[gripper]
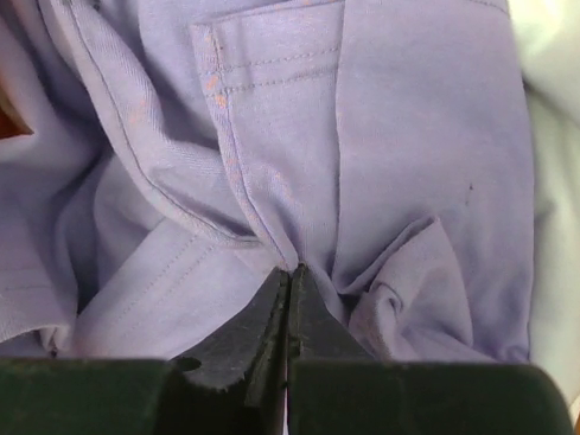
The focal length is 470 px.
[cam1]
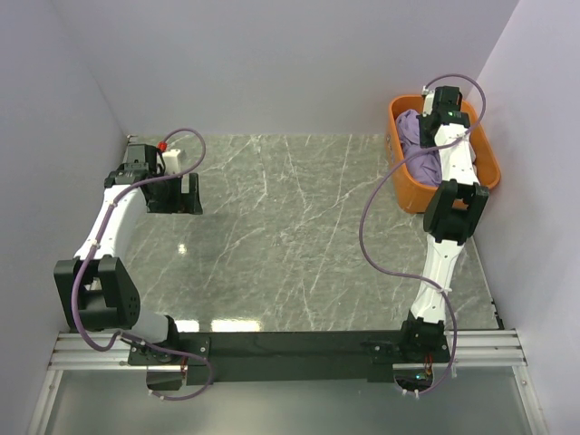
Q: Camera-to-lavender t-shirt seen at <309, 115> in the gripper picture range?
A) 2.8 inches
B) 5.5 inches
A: B
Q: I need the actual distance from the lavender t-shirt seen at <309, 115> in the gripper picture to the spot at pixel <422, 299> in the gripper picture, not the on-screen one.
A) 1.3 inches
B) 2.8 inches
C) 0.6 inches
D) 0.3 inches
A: B
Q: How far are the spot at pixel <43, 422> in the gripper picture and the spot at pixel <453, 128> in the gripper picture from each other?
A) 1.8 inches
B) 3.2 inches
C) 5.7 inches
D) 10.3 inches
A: C
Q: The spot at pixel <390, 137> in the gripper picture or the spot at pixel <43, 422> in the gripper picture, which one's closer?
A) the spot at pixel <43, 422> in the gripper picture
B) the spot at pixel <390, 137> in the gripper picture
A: A
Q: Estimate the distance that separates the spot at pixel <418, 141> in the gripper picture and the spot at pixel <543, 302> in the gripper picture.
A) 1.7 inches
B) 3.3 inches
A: B
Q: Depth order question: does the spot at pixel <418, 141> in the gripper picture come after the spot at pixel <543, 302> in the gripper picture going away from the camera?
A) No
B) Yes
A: A
